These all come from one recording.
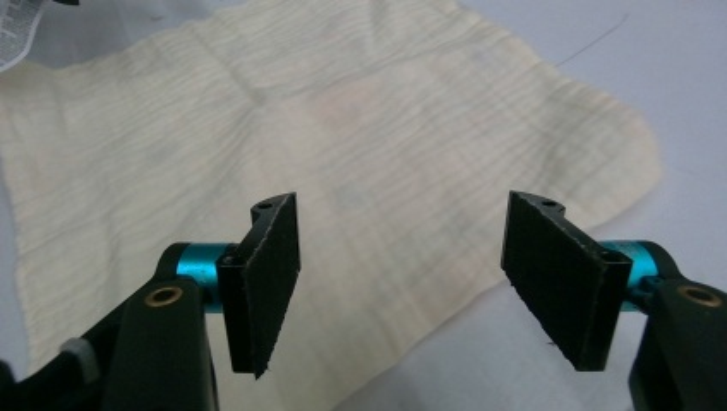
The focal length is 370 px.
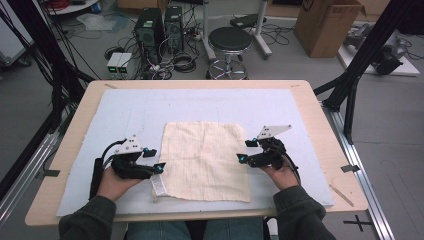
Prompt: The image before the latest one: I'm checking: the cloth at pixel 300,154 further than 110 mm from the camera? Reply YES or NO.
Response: YES

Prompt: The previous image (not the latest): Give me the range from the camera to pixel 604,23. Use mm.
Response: Somewhere near 236 mm.

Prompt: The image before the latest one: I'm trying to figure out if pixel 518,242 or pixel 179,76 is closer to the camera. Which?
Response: Pixel 518,242 is closer to the camera.

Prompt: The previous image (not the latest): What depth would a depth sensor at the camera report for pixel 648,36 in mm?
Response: It's 225 mm away.

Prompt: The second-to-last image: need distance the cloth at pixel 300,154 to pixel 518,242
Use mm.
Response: I get 129 mm.

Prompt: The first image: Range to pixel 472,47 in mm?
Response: Roughly 235 mm.

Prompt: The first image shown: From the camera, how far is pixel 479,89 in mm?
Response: It's 211 mm away.

